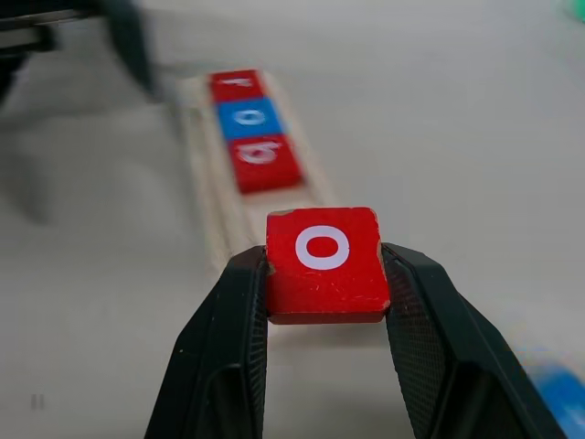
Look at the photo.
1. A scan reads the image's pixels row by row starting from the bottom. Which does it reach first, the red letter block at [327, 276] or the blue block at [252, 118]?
the red letter block
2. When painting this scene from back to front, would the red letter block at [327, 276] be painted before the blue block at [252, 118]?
no
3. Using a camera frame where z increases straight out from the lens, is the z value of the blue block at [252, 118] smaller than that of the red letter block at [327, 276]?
no
